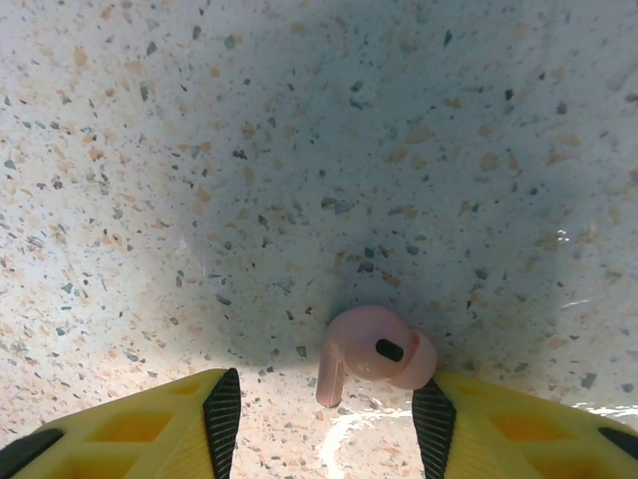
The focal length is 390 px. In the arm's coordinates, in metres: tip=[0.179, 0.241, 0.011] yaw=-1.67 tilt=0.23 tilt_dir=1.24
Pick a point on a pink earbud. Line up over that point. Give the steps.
Pink earbud: pixel (375, 348)
Going straight down, the gripper lands at: (326, 388)
Offset right in the picture ≈ 0.011 m
Offset up in the picture ≈ 0.018 m
Picture right, in the arm's axes = (cos(yaw), sin(yaw)) = (cos(-1.67), sin(-1.67)) = (-0.099, -0.995)
Picture up, in the arm's axes = (-sin(yaw), cos(yaw)) = (0.995, -0.099)
Move = offset right · picture right + offset up · picture up = 0.011 · (-0.099, -0.995) + 0.018 · (0.995, -0.099) = (0.017, -0.013) m
Target = tip + move = (0.179, 0.241) + (0.017, -0.013) = (0.196, 0.228) m
Distance to move = √(0.017² + (-0.013)²) = 0.021 m
Lined up to begin with (within 0.02 m)? 0.021 ≥ 0.02, so no
